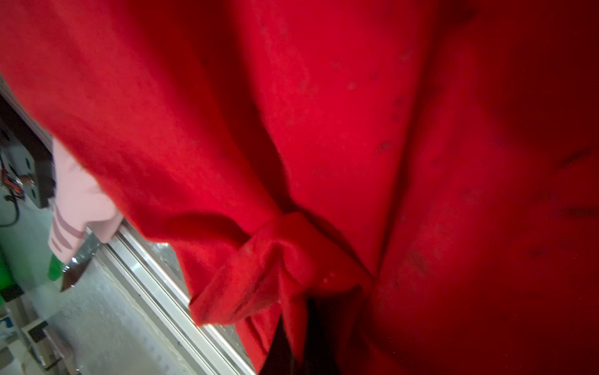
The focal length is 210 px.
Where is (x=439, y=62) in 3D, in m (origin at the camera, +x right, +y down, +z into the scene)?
(0.031, -0.024, 0.046)

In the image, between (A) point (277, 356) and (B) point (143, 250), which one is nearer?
(A) point (277, 356)

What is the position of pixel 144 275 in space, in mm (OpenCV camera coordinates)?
(-120, 69, 167)

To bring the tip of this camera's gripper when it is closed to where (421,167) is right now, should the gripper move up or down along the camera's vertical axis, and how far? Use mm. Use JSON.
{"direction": "up", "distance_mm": 54}

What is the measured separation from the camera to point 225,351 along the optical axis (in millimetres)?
147

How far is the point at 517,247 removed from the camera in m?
0.050

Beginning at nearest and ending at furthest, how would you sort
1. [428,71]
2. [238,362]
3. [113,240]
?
[428,71] < [238,362] < [113,240]

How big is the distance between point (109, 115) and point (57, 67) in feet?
0.060

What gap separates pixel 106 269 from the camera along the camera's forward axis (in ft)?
0.639

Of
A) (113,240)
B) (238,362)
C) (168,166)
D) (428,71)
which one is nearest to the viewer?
(428,71)

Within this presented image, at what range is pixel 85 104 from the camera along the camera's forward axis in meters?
0.067

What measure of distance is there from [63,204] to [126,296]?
0.098 m

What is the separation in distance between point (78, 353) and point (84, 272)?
0.298 meters

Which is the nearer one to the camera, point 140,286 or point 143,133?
point 143,133

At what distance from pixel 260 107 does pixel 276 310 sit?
83mm

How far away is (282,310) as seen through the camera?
0.078m

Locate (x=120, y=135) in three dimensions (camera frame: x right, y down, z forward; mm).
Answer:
(-58, -14, 69)

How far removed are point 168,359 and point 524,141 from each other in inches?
10.77

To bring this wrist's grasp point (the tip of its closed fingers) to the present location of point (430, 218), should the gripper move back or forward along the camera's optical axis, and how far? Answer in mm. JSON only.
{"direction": "back", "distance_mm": 38}

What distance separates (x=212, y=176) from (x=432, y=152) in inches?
2.44

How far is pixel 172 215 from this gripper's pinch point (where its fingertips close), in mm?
62

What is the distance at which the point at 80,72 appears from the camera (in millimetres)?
62

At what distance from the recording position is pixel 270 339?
0.103m

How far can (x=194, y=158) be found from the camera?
0.211 feet

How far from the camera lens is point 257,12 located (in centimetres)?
4.9

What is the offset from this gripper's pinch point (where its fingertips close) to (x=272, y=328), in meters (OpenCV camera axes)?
(-0.010, 0.015, 0.006)
